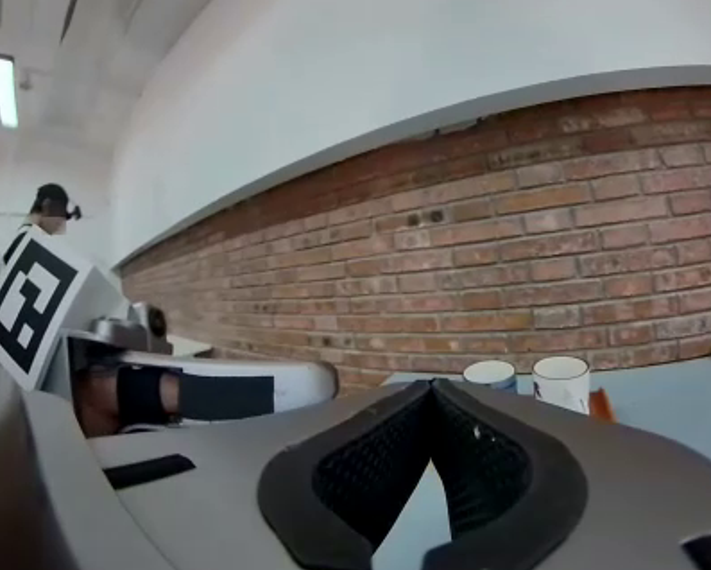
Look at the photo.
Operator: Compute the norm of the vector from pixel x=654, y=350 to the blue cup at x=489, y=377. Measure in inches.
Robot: Straight line: 19 in.
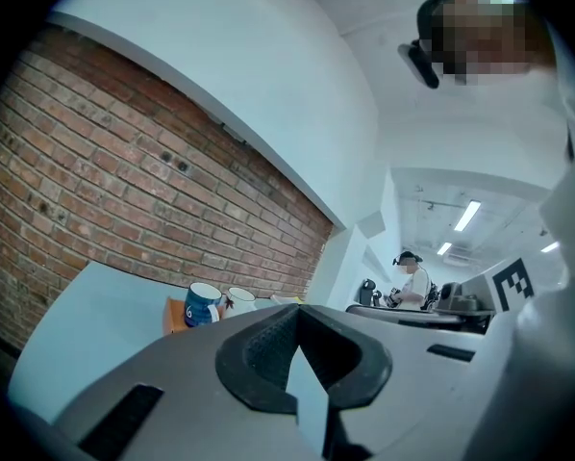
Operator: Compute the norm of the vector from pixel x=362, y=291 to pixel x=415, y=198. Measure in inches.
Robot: Straight line: 86 in.
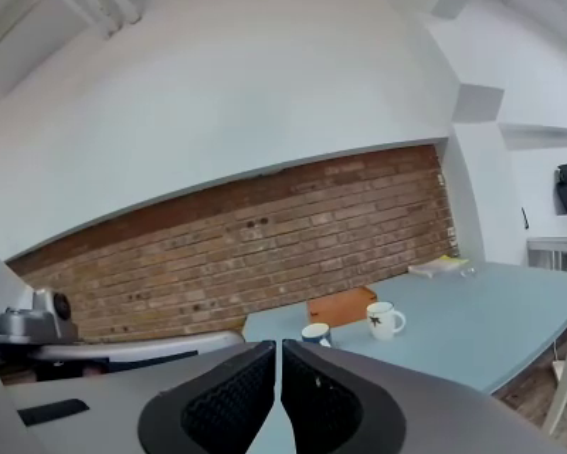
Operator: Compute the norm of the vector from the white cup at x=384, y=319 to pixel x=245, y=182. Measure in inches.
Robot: Straight line: 33 in.
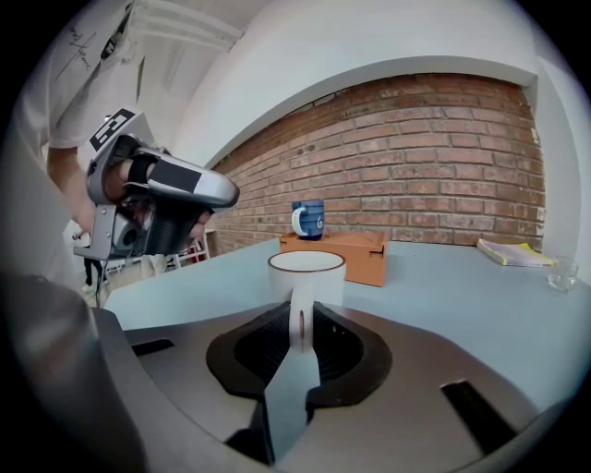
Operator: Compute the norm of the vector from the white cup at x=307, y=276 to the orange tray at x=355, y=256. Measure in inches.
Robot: Straight line: 6 in.
